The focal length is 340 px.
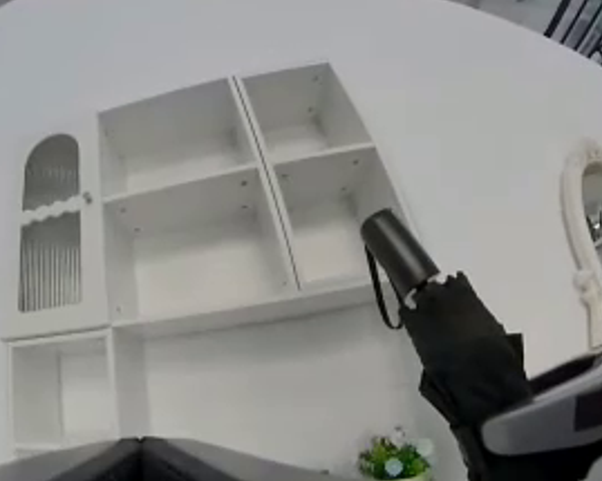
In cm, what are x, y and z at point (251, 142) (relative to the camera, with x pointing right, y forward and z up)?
(-10.9, 83.5, 24.2)

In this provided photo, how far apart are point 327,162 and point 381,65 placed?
28.05 inches

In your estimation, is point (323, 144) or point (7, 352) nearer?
point (7, 352)

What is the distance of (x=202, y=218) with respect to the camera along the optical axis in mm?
955

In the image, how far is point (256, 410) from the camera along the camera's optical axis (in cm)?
82.0

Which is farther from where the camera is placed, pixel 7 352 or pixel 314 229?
pixel 314 229

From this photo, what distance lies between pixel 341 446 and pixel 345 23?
156.9 centimetres

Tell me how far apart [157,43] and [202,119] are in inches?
25.26

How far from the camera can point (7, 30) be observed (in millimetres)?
1414

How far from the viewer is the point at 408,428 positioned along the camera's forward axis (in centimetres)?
86.4

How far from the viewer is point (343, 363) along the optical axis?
905 mm

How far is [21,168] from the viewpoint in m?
0.72

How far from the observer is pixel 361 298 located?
2.841ft

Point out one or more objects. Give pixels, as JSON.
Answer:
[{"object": "umbrella", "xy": [462, 361]}]

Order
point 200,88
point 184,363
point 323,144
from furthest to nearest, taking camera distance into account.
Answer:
point 323,144 → point 200,88 → point 184,363

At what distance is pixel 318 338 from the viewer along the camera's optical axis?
919 mm

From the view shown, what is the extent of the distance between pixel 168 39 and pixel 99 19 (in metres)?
0.52

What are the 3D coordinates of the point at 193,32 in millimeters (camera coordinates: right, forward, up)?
(-395, 1361, 937)
